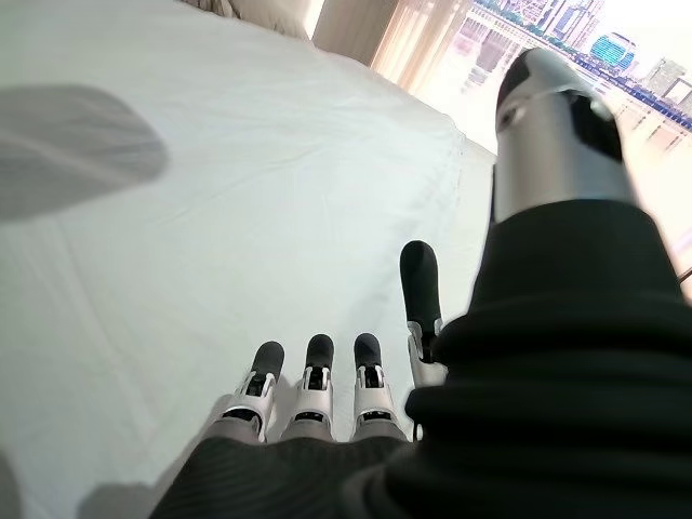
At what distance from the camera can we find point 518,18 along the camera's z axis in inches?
71.53

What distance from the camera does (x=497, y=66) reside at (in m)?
2.05

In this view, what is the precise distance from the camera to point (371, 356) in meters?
0.11

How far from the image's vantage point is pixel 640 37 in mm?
1633

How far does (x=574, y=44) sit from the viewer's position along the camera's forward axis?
1.75 metres

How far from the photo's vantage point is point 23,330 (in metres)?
0.15

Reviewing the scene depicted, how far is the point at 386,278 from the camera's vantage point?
0.26 m
